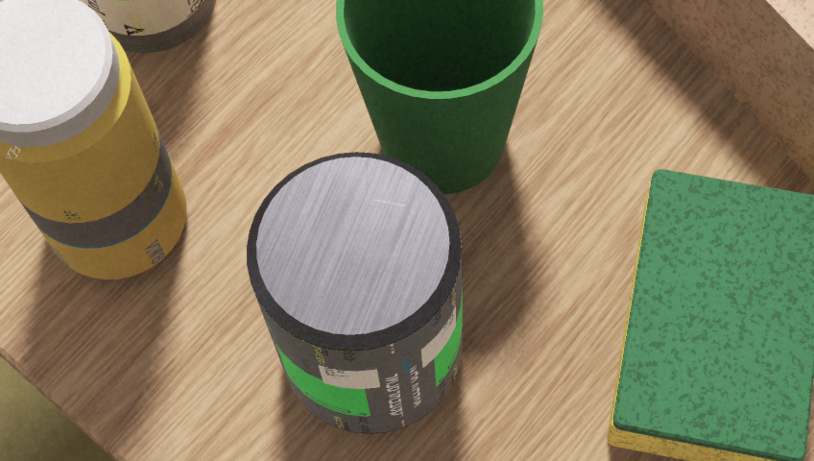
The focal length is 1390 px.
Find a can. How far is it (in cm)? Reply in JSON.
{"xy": [360, 289], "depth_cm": 46.6}
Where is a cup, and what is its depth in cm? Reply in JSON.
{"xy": [442, 60], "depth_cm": 60.2}
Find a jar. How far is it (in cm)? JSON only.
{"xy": [83, 141], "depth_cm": 48.5}
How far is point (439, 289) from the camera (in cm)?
46.6
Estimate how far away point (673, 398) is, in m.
0.529
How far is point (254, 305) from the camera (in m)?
0.583
